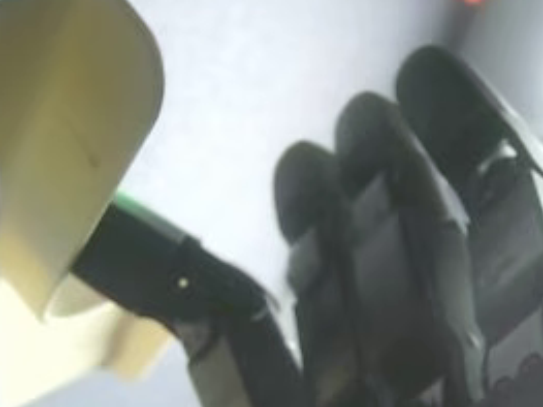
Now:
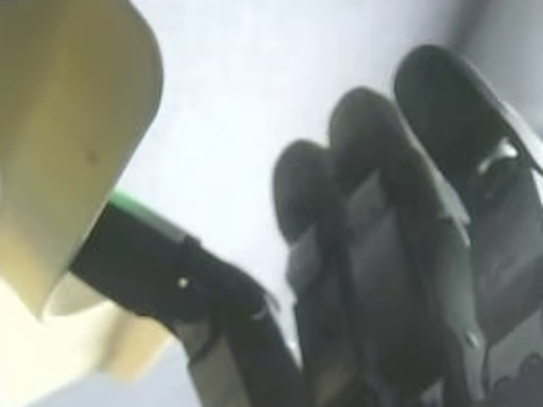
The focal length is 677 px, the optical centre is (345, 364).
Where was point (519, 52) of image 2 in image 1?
[505, 66]
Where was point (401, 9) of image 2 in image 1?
[387, 26]
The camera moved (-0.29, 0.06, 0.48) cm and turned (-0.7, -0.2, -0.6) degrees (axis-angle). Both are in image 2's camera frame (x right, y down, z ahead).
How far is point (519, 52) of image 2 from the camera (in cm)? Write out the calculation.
Match in image 1: (505, 66)
Lens distortion: small
Without the rotation = (505, 66) rotated by (0.7, 0.2, 0.6) degrees = (512, 58)
Shift in x = 512 - 519 = -7 px, too small to triangulate
Depth by eye ≈ 35.1 cm
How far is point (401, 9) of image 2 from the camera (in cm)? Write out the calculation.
Match in image 1: (387, 26)
Lens distortion: small
Without the rotation = (387, 26) rotated by (0.7, 0.2, 0.6) degrees = (393, 16)
Shift in x = 393 - 401 = -8 px, too small to triangulate
Depth by eye ≈ 29.0 cm
